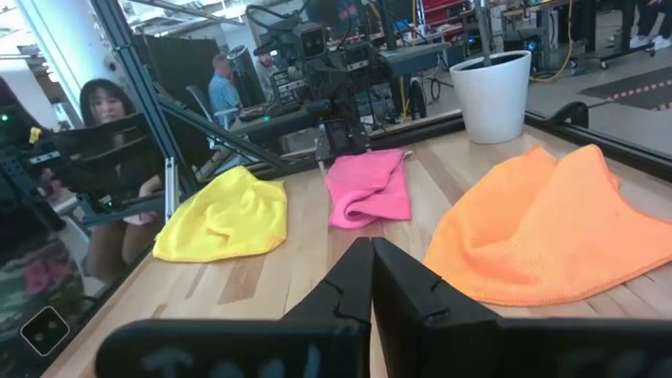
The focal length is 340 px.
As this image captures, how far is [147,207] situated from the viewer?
79.0 centimetres

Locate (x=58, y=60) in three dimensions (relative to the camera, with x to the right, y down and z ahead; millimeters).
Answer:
(-2516, -1184, 3050)

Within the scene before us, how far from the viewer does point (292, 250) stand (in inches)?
18.29

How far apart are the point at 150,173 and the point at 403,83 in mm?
1224

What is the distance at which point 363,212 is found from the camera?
18.76 inches

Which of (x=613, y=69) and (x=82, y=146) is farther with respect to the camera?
(x=613, y=69)

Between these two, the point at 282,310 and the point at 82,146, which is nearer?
the point at 282,310

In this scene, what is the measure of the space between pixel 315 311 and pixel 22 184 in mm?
873

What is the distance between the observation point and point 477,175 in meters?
0.52

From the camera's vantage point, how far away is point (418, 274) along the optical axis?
0.252 ft

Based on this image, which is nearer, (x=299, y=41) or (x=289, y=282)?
(x=289, y=282)

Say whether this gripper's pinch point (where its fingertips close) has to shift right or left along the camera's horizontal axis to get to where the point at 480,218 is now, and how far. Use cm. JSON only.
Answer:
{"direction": "right", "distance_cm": 13.9}

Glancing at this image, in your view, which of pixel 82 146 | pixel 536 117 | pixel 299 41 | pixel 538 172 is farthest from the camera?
pixel 82 146

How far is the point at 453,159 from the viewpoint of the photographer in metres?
0.60

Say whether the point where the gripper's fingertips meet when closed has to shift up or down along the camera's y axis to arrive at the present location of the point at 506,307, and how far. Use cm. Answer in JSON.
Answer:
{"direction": "down", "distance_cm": 8.0}

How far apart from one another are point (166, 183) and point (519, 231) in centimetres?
68.7

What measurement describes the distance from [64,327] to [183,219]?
239 mm

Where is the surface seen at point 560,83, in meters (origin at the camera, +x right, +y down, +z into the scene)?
(2.547, -1.238, 3.873)

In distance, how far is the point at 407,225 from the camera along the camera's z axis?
447mm

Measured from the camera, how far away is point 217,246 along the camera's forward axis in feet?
1.70

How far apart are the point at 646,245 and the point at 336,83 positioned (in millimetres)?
434

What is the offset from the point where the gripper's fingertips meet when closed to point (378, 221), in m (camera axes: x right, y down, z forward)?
(0.047, 0.022, 0.369)

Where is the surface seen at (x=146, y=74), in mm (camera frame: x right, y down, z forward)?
(-380, -235, 676)

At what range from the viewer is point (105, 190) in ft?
2.67

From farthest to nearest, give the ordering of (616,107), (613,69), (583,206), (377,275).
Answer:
(613,69), (616,107), (583,206), (377,275)

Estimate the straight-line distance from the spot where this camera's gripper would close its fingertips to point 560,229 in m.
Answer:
0.28

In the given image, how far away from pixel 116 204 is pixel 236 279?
0.57 meters
